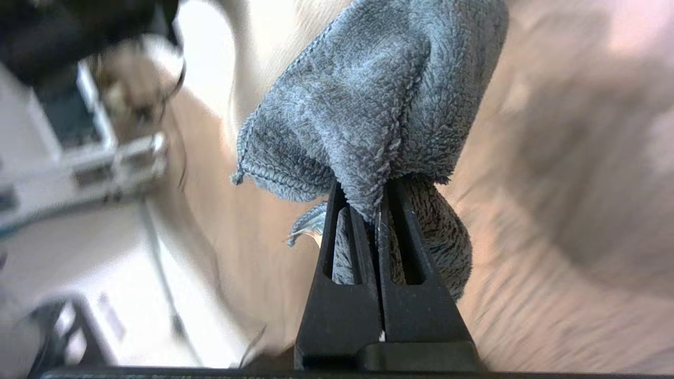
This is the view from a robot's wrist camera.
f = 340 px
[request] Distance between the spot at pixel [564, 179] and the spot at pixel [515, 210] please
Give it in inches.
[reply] Somewhere around 2.2 in.
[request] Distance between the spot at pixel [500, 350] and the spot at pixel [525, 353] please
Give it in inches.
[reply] Somewhere around 1.2 in.
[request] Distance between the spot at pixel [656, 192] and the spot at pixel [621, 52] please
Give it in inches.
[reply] Somewhere around 4.0 in.
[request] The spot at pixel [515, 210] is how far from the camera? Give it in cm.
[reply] 32.8 cm.
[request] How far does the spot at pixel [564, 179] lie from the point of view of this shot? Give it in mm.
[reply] 284 mm or so.
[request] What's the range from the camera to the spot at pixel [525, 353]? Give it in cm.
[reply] It's about 37.2 cm away.
